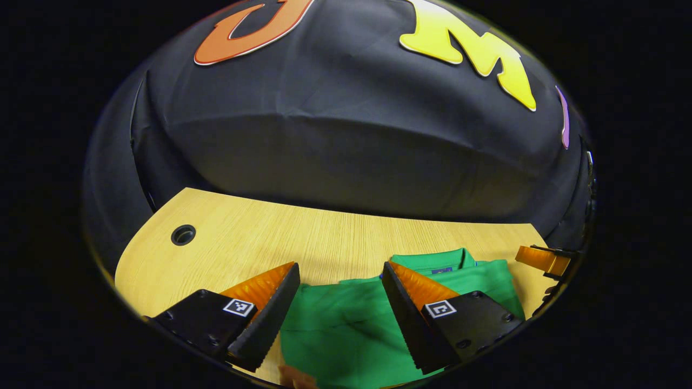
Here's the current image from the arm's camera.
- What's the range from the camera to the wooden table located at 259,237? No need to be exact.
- The camera is 22 cm from the wooden table located at 259,237.
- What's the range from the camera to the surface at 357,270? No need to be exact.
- The camera is 20 cm from the surface at 357,270.
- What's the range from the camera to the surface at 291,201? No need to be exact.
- The camera is 31 cm from the surface at 291,201.
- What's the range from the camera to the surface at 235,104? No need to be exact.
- The camera is 19 cm from the surface at 235,104.
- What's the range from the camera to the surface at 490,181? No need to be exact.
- The camera is 25 cm from the surface at 490,181.
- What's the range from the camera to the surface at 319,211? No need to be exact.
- The camera is 30 cm from the surface at 319,211.
